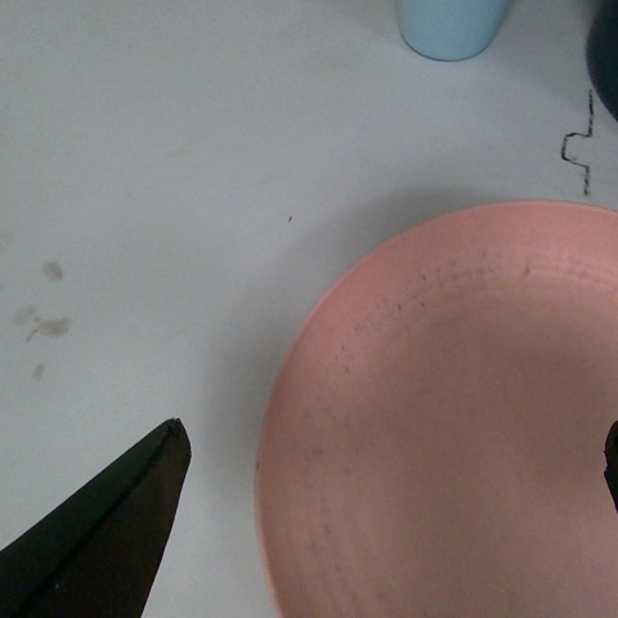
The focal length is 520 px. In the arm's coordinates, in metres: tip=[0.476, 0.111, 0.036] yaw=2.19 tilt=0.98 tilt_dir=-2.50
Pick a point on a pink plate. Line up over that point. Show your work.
Pink plate: pixel (452, 386)
Where the gripper would land: (364, 495)
Error right in the image: about 0.037 m
Error up in the image: about 0.044 m
Image right, in the arm's axes = (cos(yaw), sin(yaw)) = (cos(2.19), sin(2.19)) = (-0.580, 0.814)
Image up, in the arm's axes = (-sin(yaw), cos(yaw)) = (-0.814, -0.580)
Move = error right * image right + error up * image up = 0.037 * (-0.580, 0.814) + 0.044 * (-0.814, -0.580) = (-0.057, 0.005) m
Goal = tip + move = (0.476, 0.111) + (-0.057, 0.005) = (0.419, 0.116) m
Length of the move = sqrt((-0.057)^2 + 0.005^2) = 0.057 m
Lined up to begin with (within 0.02 m)? 0.057 >= 0.02, so no
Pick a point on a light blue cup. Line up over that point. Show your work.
Light blue cup: pixel (440, 28)
Where the gripper would land: (364, 495)
Error right in the image: about 0.040 m
Error up in the image: about 0.225 m
Image right, in the arm's axes = (cos(yaw), sin(yaw)) = (cos(2.19), sin(2.19)) = (-0.580, 0.814)
Image up, in the arm's axes = (-sin(yaw), cos(yaw)) = (-0.814, -0.580)
Move = error right * image right + error up * image up = 0.040 * (-0.580, 0.814) + 0.225 * (-0.814, -0.580) = (-0.206, -0.098) m
Goal = tip + move = (0.476, 0.111) + (-0.206, -0.098) = (0.270, 0.013) m
Length of the move = sqrt((-0.206)^2 + (-0.098)^2) = 0.228 m
Lined up to begin with (within 0.02 m)? 0.228 >= 0.02, so no
